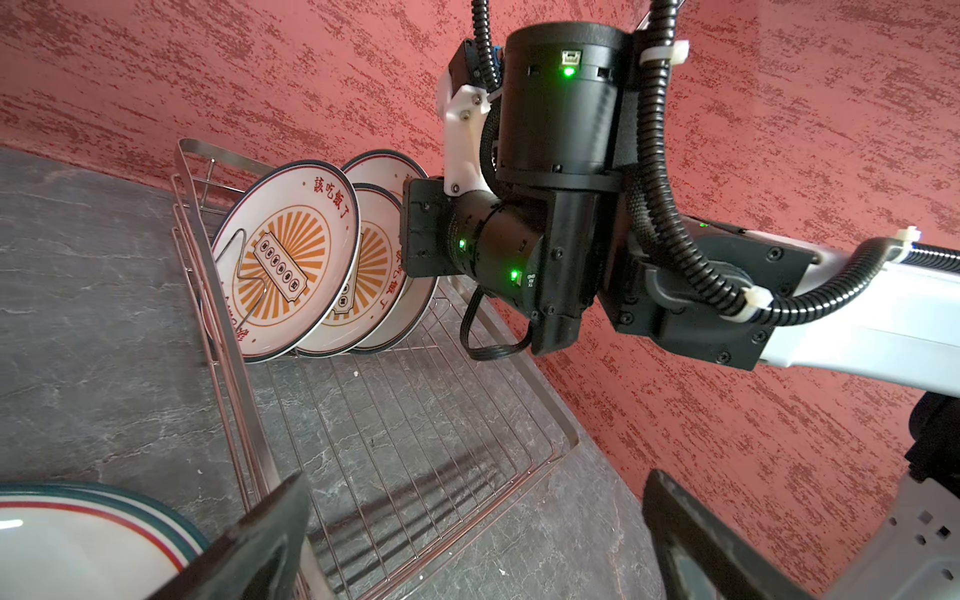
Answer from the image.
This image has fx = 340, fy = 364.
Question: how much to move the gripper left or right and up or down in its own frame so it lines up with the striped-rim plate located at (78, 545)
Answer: 7.7 inches left, 3.5 inches down.

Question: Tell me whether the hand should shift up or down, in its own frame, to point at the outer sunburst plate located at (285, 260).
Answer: Down.

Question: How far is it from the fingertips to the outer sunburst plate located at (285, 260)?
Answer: Roughly 11.4 inches.

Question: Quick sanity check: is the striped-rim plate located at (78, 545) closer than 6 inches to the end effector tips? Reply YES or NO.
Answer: NO

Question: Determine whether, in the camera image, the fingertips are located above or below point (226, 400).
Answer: Below.

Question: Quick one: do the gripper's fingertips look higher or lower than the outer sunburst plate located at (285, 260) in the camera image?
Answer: Lower.

